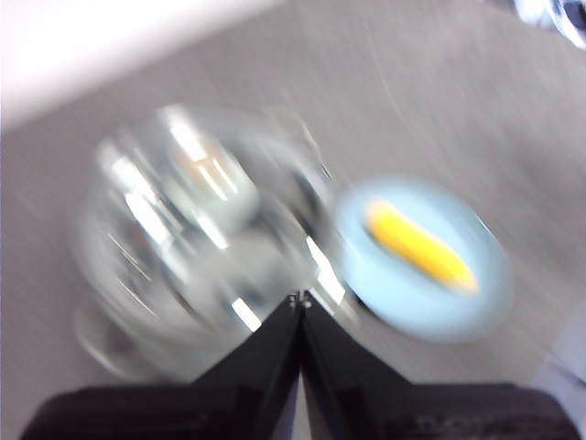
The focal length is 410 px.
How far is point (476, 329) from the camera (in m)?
0.467
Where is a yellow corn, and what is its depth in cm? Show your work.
Position in the image: (401, 236)
Endpoints: (367, 211), (477, 290)
Size in the image = sqrt((477 - 367)**2 + (290 - 211)**2) = 135 px
Real size ~ 16.6 cm
Depth = focal length * real size / size in the image = 410 * 16.6 / 135 = 50.4 cm
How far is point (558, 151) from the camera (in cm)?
64.2
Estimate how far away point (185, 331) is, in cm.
32.7
